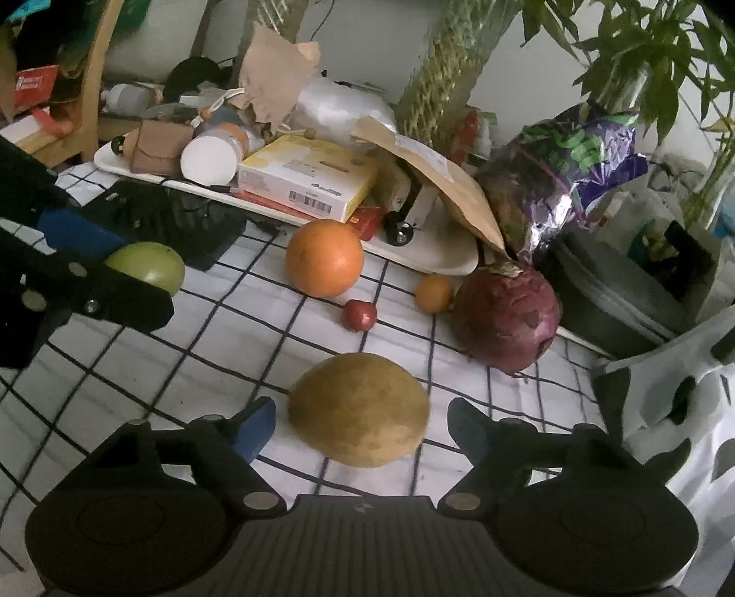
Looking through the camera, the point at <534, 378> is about 242 mm away.
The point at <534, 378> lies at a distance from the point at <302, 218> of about 222 mm.
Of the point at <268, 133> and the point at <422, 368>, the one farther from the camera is the point at <268, 133>.
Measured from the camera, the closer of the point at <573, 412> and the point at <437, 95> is the point at <573, 412>.
